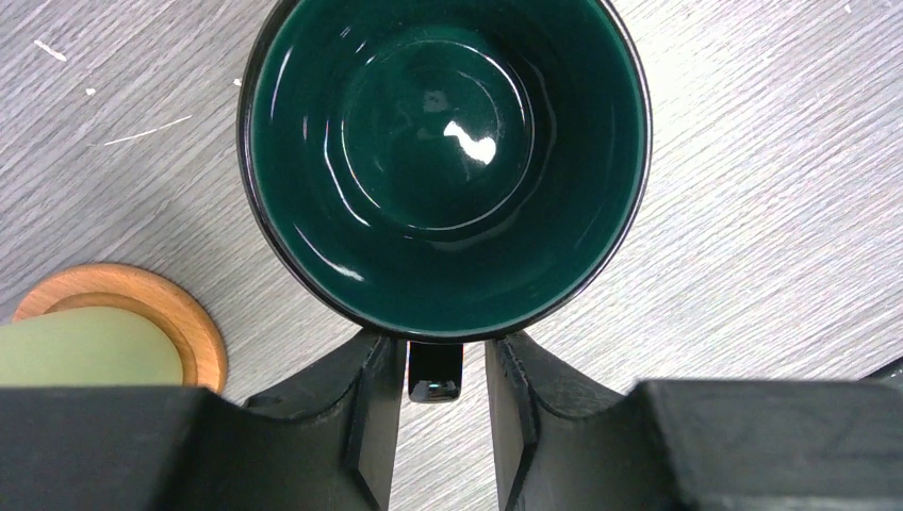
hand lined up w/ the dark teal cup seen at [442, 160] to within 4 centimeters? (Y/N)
Y
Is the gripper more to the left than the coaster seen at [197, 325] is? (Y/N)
N
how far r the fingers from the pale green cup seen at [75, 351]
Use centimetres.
roughly 12.8 centimeters
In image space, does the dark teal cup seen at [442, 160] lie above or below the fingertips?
above
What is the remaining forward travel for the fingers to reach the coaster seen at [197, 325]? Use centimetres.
roughly 2.4 centimeters
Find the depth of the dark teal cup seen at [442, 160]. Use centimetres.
roughly 16.2 centimeters
